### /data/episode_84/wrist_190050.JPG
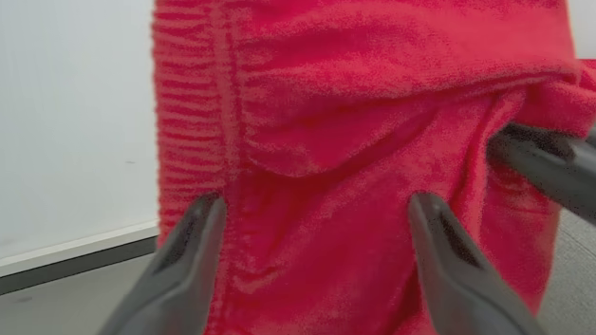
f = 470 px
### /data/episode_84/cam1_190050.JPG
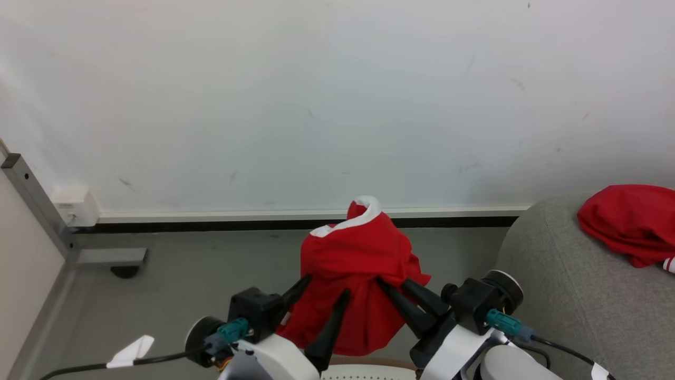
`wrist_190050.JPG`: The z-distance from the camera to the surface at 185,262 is 9 centimeters.
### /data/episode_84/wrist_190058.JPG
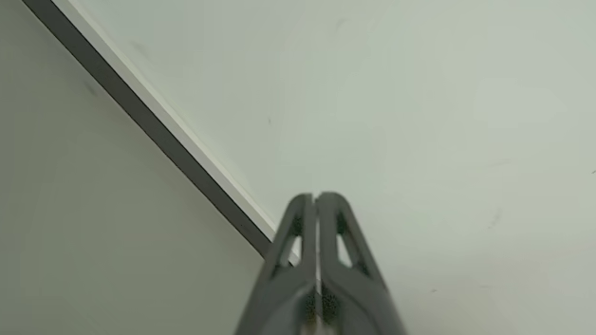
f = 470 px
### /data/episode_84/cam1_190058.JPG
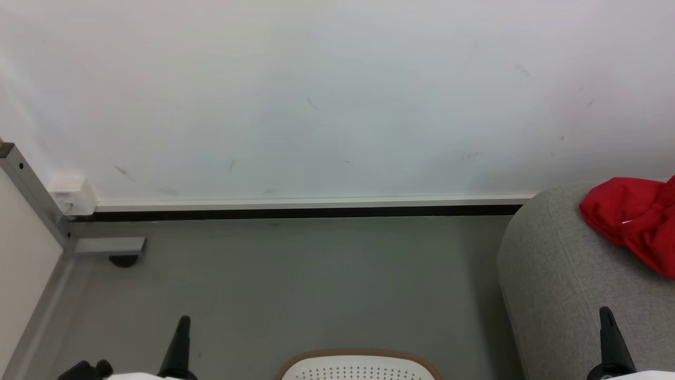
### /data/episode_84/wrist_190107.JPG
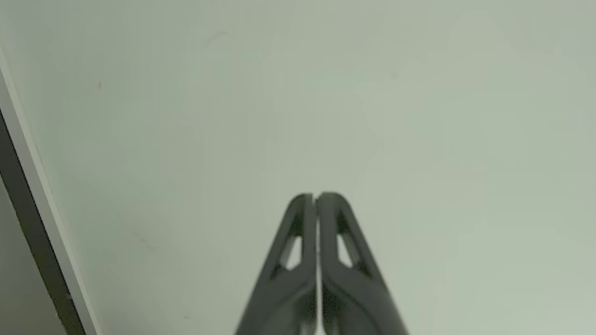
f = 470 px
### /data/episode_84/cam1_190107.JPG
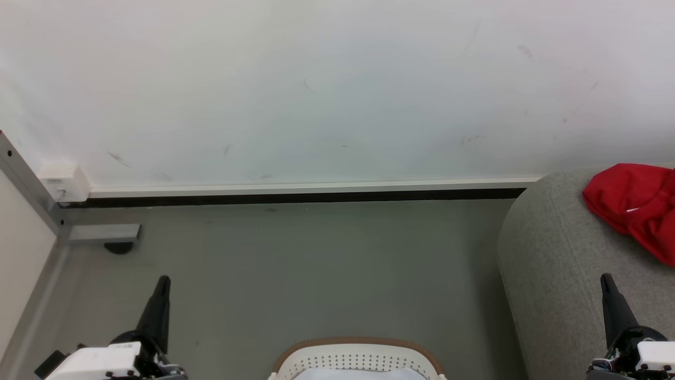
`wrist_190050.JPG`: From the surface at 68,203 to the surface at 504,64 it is 72 centimeters.
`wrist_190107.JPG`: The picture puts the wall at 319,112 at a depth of 67 centimeters.
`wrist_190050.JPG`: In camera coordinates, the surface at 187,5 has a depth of 10 centimeters.
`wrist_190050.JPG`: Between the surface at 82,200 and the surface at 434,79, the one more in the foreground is the surface at 434,79.
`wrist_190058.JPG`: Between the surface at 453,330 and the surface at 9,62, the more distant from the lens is the surface at 453,330.
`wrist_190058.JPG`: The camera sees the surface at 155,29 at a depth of 68 centimeters.
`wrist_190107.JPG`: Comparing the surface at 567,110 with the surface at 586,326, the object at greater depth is the surface at 586,326.
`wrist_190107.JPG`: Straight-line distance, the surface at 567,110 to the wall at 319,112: 35 centimeters.
